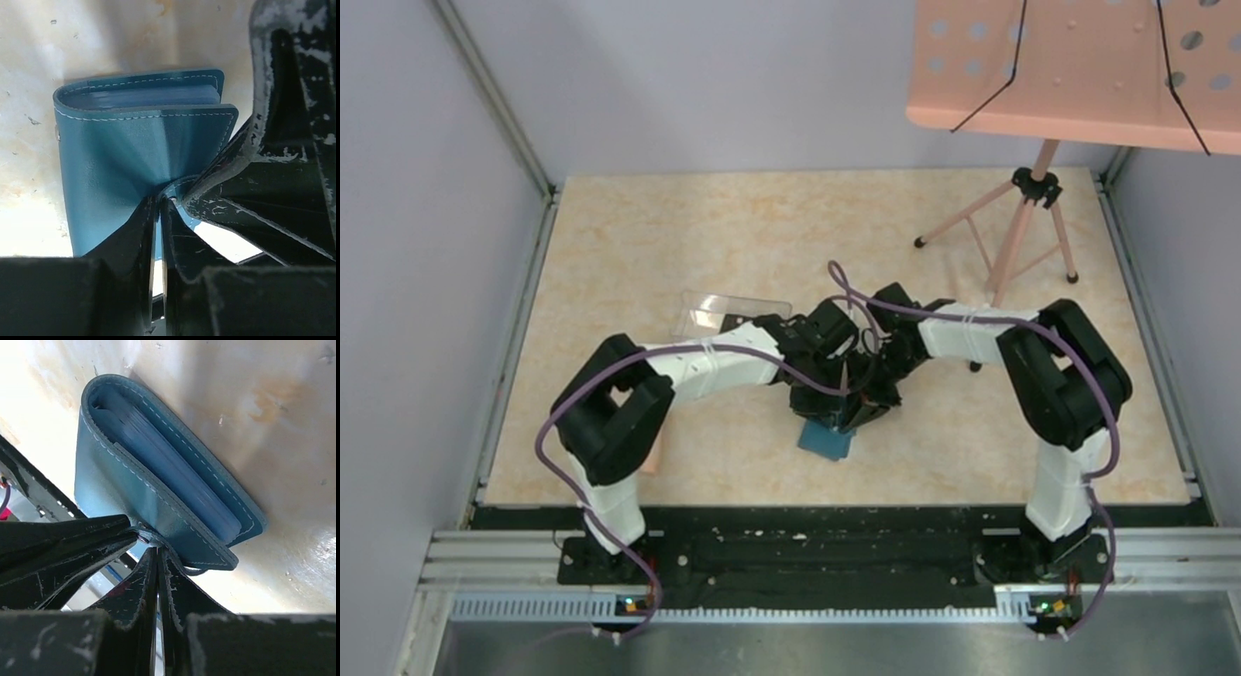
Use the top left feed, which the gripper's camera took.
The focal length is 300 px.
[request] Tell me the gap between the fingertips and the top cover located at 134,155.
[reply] 1.3in
